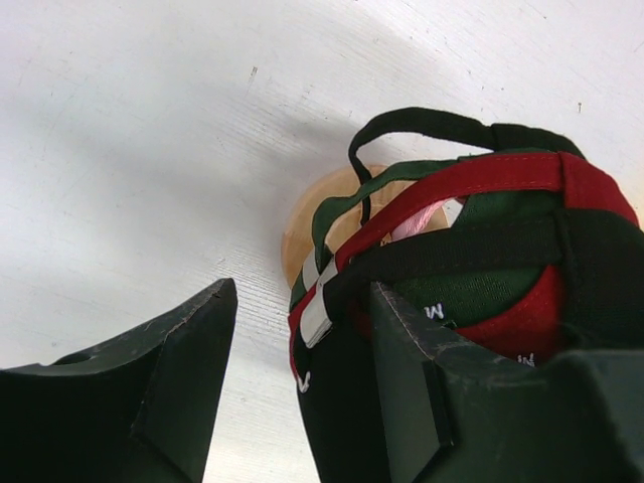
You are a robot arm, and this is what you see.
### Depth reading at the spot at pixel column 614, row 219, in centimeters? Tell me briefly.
About 14.7cm.

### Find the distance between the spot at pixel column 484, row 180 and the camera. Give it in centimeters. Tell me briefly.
Around 15.3cm.

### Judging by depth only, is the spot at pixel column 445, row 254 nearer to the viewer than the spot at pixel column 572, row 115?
Yes.

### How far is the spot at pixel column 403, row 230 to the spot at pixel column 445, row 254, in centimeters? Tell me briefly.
It comes to 2.1cm.

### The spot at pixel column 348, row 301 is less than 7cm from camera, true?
No.

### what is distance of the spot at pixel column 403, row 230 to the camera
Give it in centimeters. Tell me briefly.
About 15.9cm.

